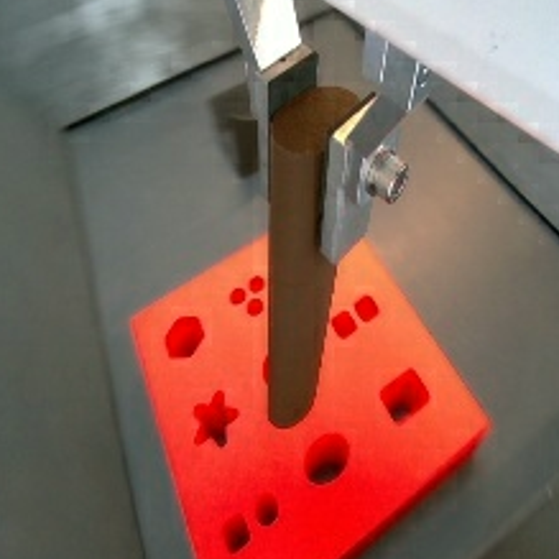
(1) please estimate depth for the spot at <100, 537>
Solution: roughly 31.2 centimeters
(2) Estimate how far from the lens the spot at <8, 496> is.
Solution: roughly 28.5 centimeters
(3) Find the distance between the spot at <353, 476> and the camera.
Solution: roughly 29.5 centimeters
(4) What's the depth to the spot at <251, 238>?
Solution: roughly 48.6 centimeters
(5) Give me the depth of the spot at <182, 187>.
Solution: roughly 54.1 centimeters
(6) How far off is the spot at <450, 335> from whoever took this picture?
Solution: roughly 39.9 centimeters
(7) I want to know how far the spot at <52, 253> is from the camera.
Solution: roughly 45.3 centimeters
